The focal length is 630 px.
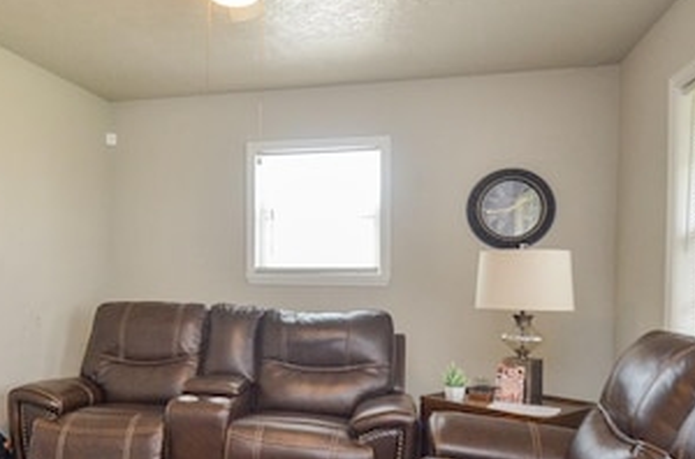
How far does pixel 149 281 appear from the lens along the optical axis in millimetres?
4554

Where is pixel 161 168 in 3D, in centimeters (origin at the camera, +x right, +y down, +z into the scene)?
(-144, -47, 460)

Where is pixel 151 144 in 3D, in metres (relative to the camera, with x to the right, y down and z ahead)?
(-1.51, -0.65, 4.62)

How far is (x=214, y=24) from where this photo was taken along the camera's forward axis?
3.24m

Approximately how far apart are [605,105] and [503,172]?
0.71 metres

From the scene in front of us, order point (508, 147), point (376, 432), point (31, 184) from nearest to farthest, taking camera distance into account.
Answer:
point (376, 432), point (31, 184), point (508, 147)

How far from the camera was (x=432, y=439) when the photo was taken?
9.00 ft

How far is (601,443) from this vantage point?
2.34 metres

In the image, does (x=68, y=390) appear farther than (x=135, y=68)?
No

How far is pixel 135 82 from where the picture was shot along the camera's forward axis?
4202 millimetres

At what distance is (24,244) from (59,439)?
4.38 ft

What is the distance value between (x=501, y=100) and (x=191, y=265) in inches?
94.4

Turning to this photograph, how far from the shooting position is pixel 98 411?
303cm

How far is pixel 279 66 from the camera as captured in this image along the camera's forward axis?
3.98 m

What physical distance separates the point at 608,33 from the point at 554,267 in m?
1.38

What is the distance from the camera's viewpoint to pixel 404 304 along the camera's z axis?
437 cm

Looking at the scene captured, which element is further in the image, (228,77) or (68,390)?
(228,77)

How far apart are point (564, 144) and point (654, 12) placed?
102 centimetres

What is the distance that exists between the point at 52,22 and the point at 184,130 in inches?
62.9

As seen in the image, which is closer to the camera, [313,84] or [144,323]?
[144,323]

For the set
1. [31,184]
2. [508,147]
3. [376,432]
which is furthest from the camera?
[508,147]

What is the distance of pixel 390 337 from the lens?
3.69m

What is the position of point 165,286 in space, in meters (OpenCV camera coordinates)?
(-1.39, 0.43, 4.54)
